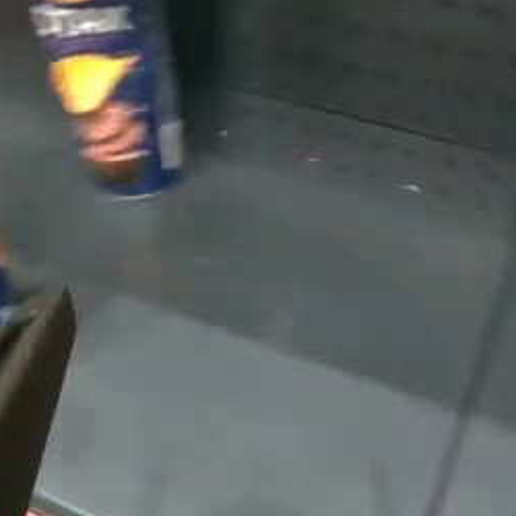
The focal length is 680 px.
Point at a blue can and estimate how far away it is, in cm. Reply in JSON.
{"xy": [98, 11], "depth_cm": 37.9}
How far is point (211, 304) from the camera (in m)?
0.401
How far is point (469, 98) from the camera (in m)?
0.394
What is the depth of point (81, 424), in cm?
35.1
